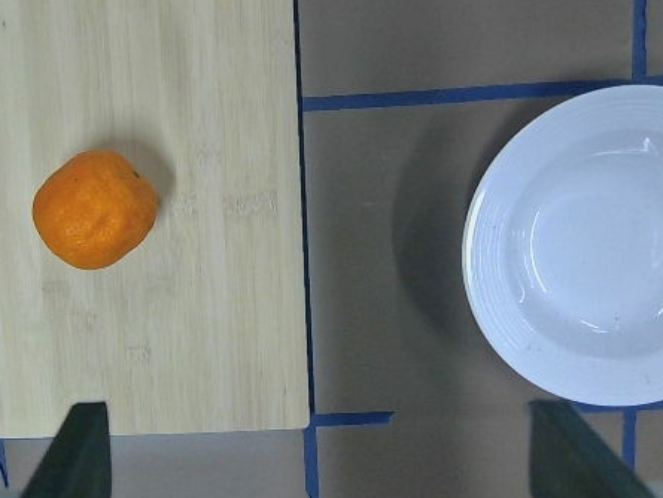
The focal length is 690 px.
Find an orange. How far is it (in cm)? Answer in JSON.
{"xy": [96, 206], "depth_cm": 41.6}
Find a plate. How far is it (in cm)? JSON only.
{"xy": [599, 249], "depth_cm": 50.0}
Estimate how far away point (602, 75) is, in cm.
48.4
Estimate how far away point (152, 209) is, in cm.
44.7
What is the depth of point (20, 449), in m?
0.53
